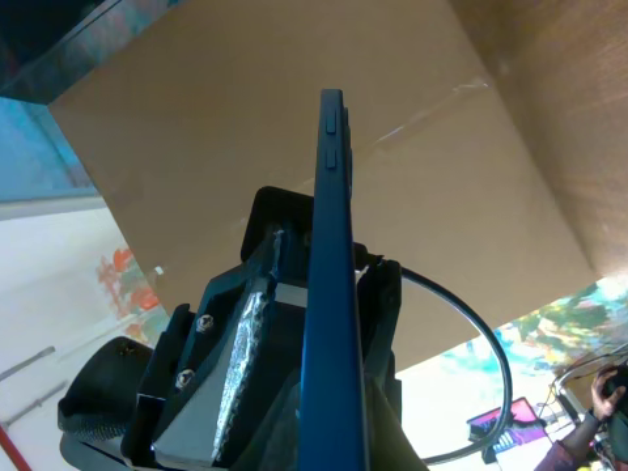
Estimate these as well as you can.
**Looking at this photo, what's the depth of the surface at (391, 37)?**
0.71 m

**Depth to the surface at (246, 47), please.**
0.77 m

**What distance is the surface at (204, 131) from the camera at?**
0.82 m

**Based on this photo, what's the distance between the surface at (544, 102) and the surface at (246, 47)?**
0.51 m

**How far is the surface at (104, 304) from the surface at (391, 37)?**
2.27 m

